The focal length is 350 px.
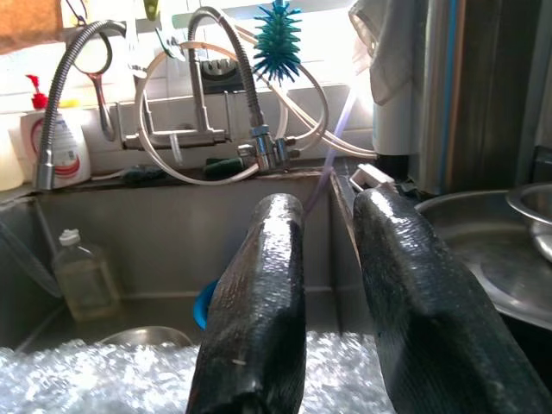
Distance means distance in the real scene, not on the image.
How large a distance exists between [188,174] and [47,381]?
0.429 metres

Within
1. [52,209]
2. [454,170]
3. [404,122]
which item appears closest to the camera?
[454,170]

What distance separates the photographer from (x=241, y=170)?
0.567 meters

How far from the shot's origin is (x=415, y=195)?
0.385 meters

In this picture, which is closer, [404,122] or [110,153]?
[404,122]

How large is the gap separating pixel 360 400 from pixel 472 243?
177 mm

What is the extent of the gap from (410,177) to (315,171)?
0.570ft

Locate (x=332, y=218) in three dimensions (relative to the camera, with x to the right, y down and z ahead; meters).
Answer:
(0.084, 0.026, 0.500)

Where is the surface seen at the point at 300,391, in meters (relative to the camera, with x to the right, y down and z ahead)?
(0.005, 0.036, 0.065)

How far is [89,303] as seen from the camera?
589 mm

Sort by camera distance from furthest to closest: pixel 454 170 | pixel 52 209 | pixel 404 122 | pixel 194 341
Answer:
pixel 52 209
pixel 194 341
pixel 404 122
pixel 454 170

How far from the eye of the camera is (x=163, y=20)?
1.658ft

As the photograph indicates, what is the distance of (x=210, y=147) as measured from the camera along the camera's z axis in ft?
1.924

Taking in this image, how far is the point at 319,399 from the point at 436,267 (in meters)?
0.103

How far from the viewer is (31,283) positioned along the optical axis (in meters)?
0.576

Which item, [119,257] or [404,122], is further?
[119,257]

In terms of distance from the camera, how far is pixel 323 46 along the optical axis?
561 mm

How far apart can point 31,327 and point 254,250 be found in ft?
2.184

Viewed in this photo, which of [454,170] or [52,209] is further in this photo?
[52,209]

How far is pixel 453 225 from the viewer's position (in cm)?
28.0

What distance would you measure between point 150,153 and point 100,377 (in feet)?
1.432

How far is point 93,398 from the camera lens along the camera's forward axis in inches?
5.85

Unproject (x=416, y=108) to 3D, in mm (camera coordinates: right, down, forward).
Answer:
(158, -103, 383)
